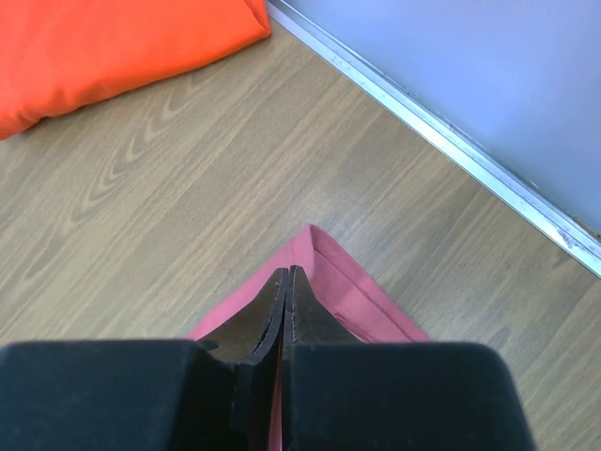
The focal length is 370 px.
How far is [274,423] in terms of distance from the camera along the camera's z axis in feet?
0.21

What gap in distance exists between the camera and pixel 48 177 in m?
0.30

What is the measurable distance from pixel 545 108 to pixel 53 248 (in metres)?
0.34

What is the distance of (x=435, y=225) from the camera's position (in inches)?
9.77

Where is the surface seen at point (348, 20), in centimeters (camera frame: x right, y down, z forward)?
(3.3, -14.7, 26.1)

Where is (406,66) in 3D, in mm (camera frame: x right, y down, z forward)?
(71, -110, 251)

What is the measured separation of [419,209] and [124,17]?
0.843ft

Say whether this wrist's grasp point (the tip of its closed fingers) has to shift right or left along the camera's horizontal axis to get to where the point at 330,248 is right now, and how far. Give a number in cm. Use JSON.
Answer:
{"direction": "right", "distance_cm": 2.4}

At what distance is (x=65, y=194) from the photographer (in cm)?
29.4

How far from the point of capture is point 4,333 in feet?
0.93

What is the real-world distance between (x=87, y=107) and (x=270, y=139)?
0.16 meters

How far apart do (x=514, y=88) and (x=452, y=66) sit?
0.04 m

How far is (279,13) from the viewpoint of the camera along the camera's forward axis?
289 mm

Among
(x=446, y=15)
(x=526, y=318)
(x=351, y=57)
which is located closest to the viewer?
(x=446, y=15)

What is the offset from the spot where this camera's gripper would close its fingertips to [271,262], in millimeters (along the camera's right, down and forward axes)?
(-16, 5, 112)

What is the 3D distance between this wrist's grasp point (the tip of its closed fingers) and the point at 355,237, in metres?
0.11

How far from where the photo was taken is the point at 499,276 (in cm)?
23.8

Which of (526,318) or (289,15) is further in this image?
(289,15)

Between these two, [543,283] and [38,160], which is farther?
[38,160]

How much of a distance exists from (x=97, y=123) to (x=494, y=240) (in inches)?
12.27

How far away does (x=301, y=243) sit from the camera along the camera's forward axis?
257 millimetres

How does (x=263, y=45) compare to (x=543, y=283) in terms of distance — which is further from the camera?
(x=263, y=45)

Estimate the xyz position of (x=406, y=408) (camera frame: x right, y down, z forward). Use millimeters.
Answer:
(8, 15, 30)

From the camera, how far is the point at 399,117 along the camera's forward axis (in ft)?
0.86

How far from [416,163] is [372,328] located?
115mm

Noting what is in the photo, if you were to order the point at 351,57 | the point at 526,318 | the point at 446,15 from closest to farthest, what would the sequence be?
the point at 446,15
the point at 526,318
the point at 351,57

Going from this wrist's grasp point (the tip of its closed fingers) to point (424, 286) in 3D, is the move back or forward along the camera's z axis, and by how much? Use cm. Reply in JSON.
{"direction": "forward", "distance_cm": 9.5}
